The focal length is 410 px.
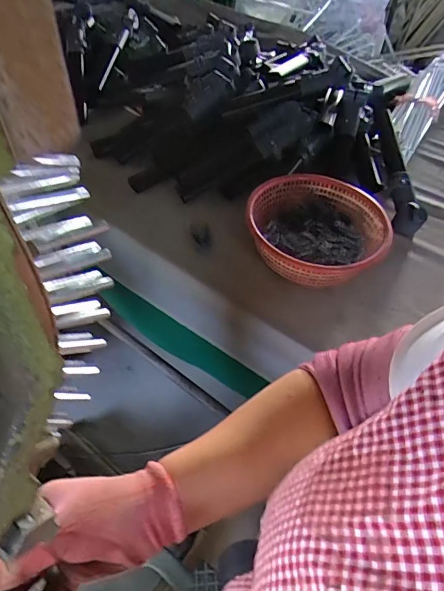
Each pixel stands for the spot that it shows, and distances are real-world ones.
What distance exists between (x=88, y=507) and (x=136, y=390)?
3.922ft

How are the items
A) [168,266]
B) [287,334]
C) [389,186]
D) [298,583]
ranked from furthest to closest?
1. [389,186]
2. [168,266]
3. [287,334]
4. [298,583]

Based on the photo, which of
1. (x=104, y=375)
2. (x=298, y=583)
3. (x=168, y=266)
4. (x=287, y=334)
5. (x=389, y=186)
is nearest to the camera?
(x=298, y=583)

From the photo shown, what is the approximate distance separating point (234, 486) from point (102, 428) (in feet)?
4.030

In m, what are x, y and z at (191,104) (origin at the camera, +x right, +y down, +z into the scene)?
(-0.087, -0.542, 1.162)

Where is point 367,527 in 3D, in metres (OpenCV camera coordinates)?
(0.070, 0.111, 0.196)

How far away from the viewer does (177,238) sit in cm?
92.3

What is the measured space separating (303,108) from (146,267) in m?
0.603

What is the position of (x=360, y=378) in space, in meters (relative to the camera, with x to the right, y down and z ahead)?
(0.113, 0.068, 0.336)

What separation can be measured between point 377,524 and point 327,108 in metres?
1.137

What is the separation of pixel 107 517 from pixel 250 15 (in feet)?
6.695

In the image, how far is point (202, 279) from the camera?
870 millimetres

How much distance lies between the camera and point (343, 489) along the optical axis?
0.222 metres

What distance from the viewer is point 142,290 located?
102.1 cm

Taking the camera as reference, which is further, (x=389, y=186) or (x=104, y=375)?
(x=104, y=375)

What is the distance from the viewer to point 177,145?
1.104m

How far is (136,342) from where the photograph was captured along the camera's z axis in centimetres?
139.2

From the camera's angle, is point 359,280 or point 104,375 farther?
point 104,375

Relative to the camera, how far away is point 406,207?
0.965 meters

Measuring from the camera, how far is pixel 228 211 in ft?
3.227

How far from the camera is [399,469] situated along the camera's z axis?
0.206m

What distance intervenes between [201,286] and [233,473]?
22.38 inches
